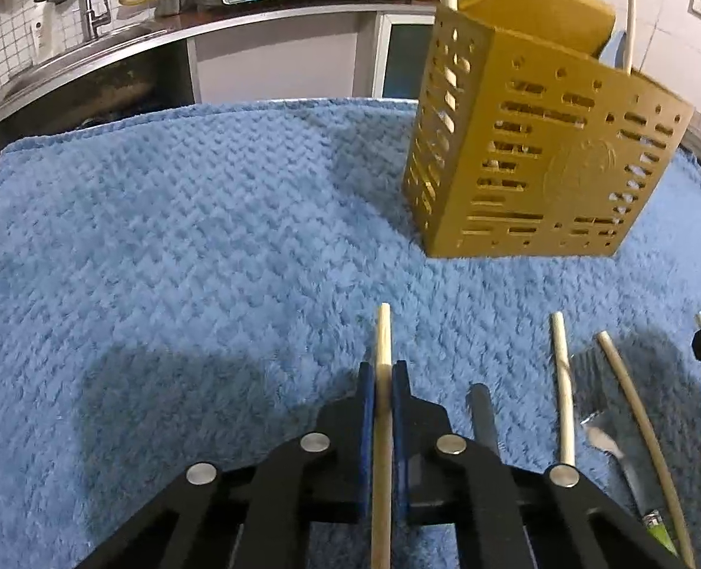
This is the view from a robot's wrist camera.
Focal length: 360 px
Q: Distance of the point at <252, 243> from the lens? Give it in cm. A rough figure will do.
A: 20
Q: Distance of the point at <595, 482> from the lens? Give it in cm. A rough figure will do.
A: 12
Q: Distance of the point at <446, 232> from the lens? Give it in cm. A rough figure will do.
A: 19
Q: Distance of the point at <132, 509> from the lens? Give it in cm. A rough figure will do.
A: 11
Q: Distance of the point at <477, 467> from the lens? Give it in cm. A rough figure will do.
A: 7
